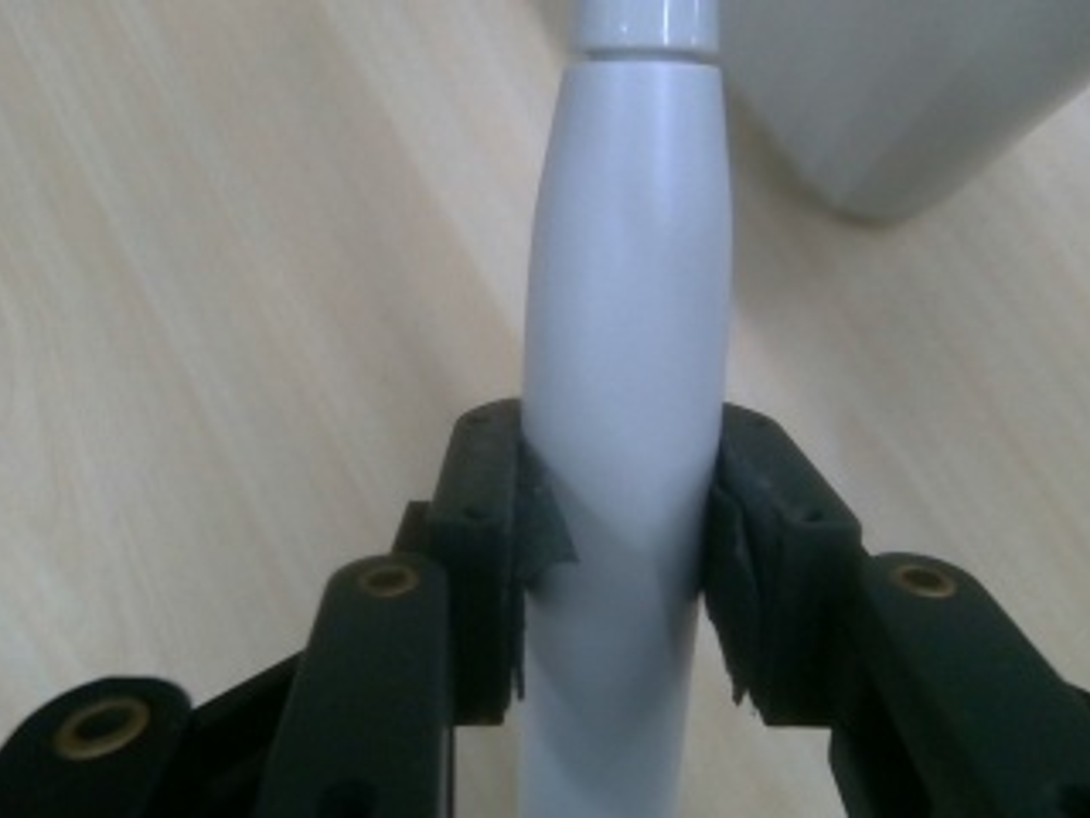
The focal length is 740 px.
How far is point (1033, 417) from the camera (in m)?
0.199
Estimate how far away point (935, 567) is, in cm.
7.1
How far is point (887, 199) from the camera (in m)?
0.192
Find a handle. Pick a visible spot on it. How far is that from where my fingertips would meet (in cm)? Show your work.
Where the fingertips would meet: at (598, 452), depth ≈ 11.2 cm
Handle: at (621, 424), depth ≈ 8.4 cm
Ahead = object depth - fingertip depth = 8.4 - 11.2 = -2.8 cm
Right of the fingertips ≈ 0.0 cm
Down from the fingertips ≈ -0.5 cm
Straight-line distance = √(ahead² + right² + down²) = √((-2.8)² + 0.0² + (-0.5)²) = 2.8 cm
